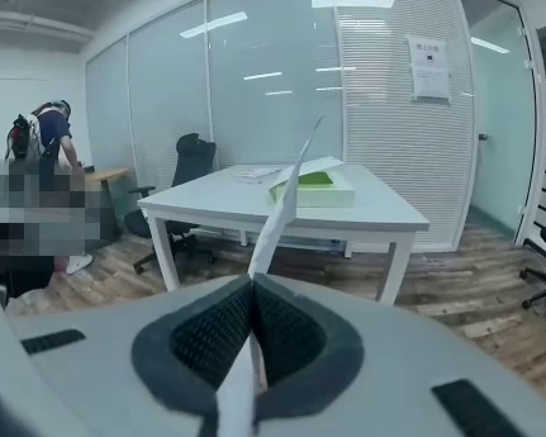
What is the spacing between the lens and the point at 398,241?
0.513 meters

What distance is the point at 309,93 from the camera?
1.220 m

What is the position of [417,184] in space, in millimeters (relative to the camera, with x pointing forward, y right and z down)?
(1324, 1140, -225)

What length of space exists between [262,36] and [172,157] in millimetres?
1404

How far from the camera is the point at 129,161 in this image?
186.0 centimetres

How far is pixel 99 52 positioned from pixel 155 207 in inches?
112.33

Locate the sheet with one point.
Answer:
[278,219]

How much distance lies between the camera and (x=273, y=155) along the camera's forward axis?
58.12 inches

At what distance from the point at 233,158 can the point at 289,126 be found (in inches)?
21.79

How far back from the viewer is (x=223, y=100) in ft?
4.497

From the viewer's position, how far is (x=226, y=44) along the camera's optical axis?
115.9cm

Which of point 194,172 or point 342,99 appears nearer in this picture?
point 342,99

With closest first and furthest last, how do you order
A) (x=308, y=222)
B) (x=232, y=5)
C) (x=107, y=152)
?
(x=308, y=222) < (x=232, y=5) < (x=107, y=152)

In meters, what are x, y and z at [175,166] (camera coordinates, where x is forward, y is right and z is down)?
(1.730, -0.986, -0.504)

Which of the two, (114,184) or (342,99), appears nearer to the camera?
(342,99)

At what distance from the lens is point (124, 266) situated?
1.399 meters

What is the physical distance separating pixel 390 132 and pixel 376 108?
0.205m

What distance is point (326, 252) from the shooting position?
1.637 meters
